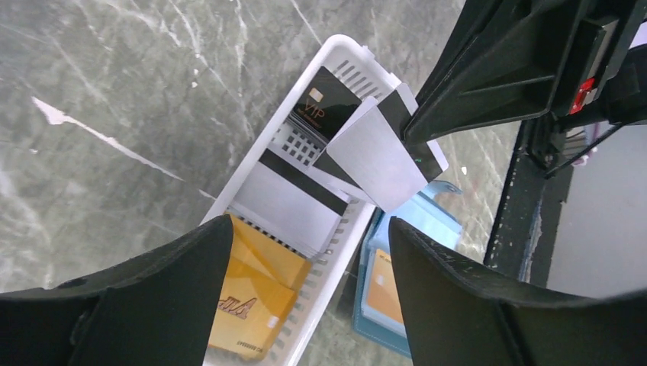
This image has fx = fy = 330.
Q: So if I just push forward from here, do I pass within 0.02 metres of the white slatted basket seen at (346, 59)?
A: no
Q: How much more must the gripper move forward for its fingers to be level with the black VIP card seen at (324, 108)? Round it. Tell me briefly.
A: 0.15 metres from the fingertips.
Q: How far must the jaws travel forward to reach the level of the white slatted basket seen at (346, 59)? Round it. Tell me briefly.
A: Something like 0.18 metres.
